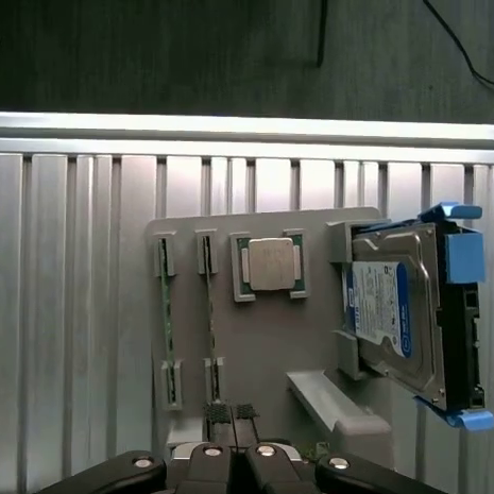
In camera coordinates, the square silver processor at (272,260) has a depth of 0.350 m.
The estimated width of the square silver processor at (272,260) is 0.042 m.
